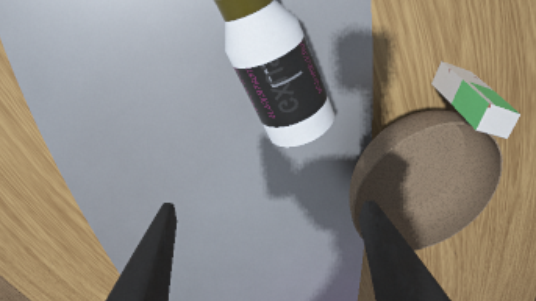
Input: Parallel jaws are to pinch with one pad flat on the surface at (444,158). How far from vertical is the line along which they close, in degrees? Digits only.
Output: 0
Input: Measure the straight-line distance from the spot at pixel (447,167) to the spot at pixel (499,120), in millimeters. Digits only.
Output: 101
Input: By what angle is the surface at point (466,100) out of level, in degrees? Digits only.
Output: 90
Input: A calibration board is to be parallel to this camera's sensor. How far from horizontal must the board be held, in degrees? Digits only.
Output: 35
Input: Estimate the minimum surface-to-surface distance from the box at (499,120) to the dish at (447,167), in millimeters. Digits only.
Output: 5
